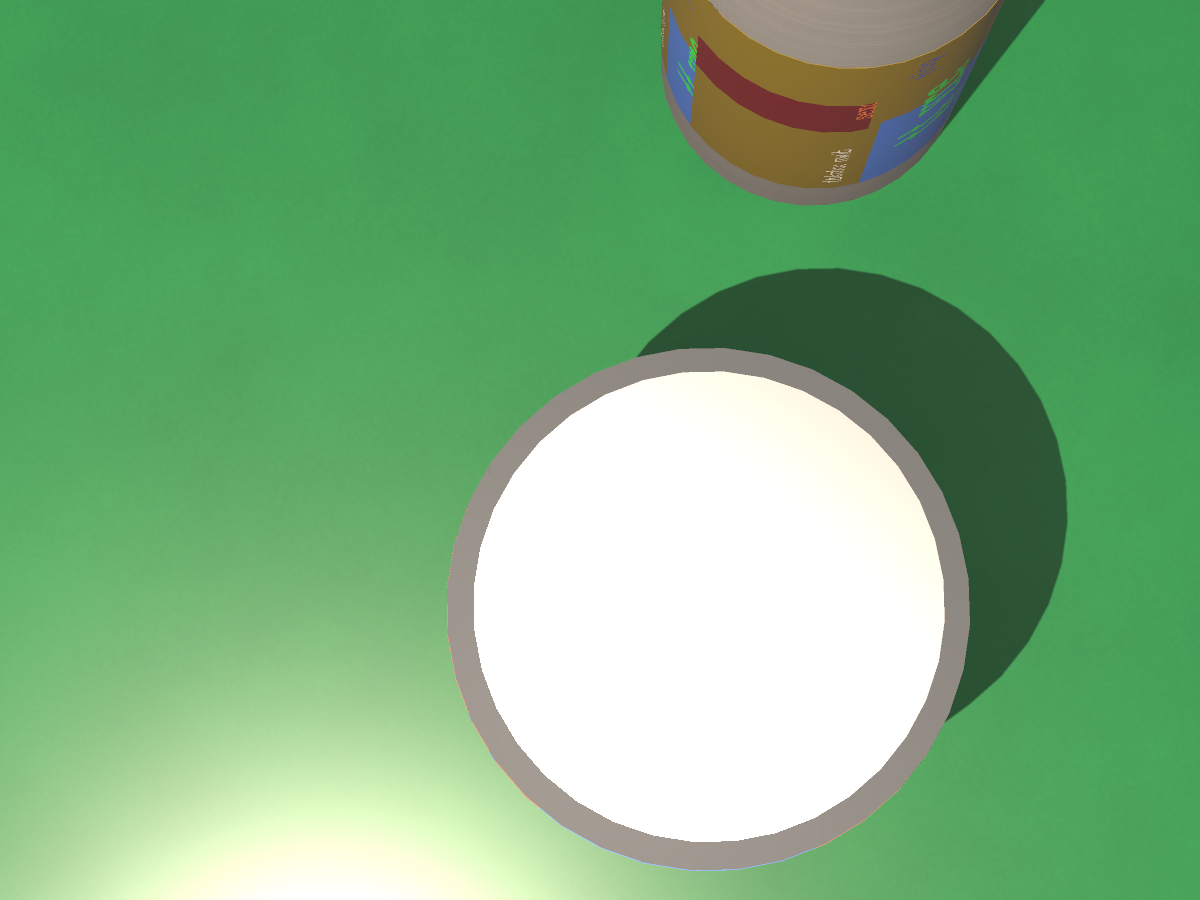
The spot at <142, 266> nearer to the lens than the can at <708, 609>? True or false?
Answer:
False
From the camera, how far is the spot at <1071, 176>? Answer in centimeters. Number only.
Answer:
51.8
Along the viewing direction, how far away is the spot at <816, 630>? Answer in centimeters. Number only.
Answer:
39.9
